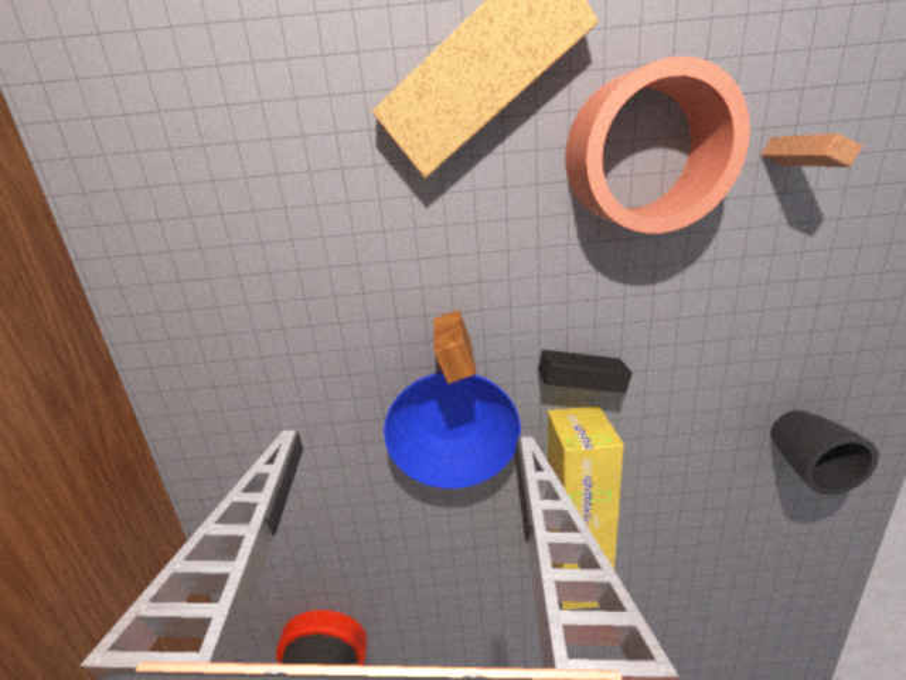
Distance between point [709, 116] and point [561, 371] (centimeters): 19 centimeters
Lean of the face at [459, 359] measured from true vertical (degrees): 89 deg
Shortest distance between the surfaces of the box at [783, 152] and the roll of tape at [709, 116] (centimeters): 4 centimeters
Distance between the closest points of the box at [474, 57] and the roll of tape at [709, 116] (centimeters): 3 centimeters
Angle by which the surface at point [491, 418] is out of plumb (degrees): 50 deg
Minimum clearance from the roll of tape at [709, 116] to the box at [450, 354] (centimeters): 11 centimeters
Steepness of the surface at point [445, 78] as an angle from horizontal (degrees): 0 deg
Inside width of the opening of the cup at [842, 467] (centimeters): 4 centimeters
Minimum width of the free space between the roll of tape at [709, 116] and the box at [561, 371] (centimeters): 10 centimeters
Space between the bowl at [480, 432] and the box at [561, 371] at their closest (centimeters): 3 centimeters
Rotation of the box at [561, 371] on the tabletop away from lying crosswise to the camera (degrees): 8 deg
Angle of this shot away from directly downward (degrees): 22 deg
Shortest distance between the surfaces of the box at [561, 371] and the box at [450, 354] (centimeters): 6 centimeters
